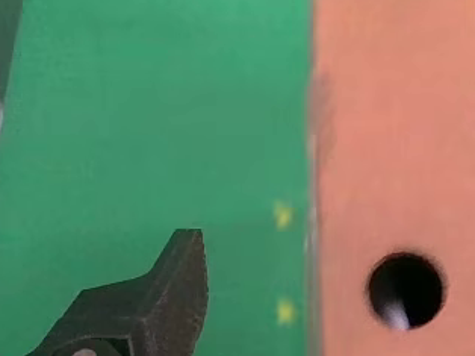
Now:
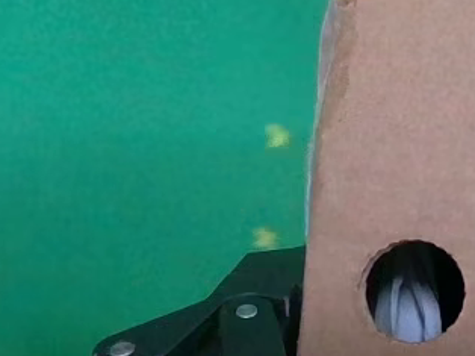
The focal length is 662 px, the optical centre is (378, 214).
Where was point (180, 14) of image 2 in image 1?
[178, 116]
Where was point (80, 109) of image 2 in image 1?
[96, 216]
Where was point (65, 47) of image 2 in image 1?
[76, 162]
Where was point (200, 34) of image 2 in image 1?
[199, 131]
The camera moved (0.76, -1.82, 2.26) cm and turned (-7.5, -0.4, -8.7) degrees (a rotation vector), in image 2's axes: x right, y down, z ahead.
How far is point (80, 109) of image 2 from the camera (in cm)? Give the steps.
In image 1: (96, 216)
Lens distortion: small
Corrected for the turn = (96, 216) rotated by (7.5, 0.4, 8.7) degrees = (108, 86)
Disparity in x = 108 - 80 = 28 px
Pixels from centre = 108 - 378 = -270 px
Depth = (focal length × move right - pixels from centre × move ahead) / disparity = (662 × 0.76 - (-270) × 2.26) / 28 = (503.12 - (-610.2)) / 28 = 1113.32 / 28 = 39.8 cm
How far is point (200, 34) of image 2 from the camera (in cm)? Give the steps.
In image 1: (199, 131)
Lens distortion: small
Corrected for the turn = (199, 131) rotated by (7.5, 0.4, 8.7) degrees = (221, 15)
Disparity in x = 221 - 200 = 21 px
Pixels from centre = 221 - 378 = -157 px
Depth = (focal length × move right - pixels from centre × move ahead) / disparity = (662 × 0.76 - (-157) × 2.26) / 21 = (503.12 - (-354.82)) / 21 = 857.94 / 21 = 40.9 cm
